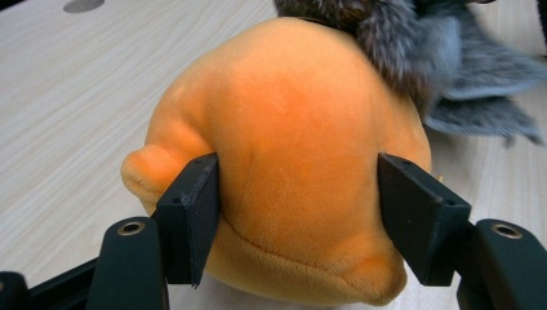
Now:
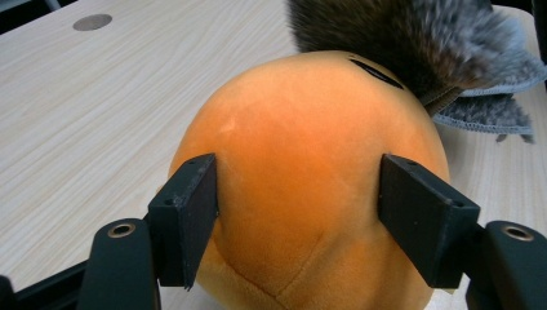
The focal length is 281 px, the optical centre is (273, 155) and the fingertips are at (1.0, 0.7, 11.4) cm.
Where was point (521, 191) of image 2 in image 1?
[525, 194]
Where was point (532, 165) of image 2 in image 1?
[537, 168]
